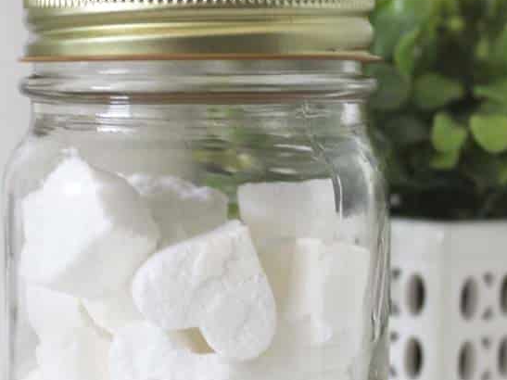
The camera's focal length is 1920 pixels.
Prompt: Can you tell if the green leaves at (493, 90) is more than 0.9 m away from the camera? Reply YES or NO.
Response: NO

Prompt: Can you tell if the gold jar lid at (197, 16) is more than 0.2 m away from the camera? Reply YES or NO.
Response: YES

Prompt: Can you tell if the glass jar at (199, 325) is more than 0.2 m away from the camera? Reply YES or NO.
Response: YES

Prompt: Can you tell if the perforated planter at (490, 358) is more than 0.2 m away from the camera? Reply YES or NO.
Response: YES

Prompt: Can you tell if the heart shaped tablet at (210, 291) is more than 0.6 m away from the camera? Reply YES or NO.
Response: NO

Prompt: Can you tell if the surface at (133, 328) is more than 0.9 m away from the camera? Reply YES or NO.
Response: NO

